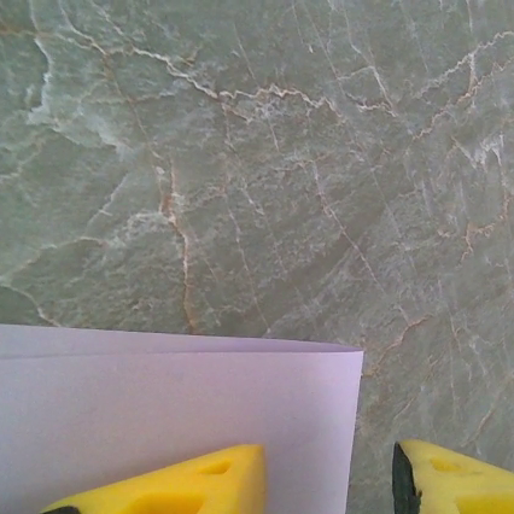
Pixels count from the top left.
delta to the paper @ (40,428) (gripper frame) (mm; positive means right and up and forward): -43, +22, -15
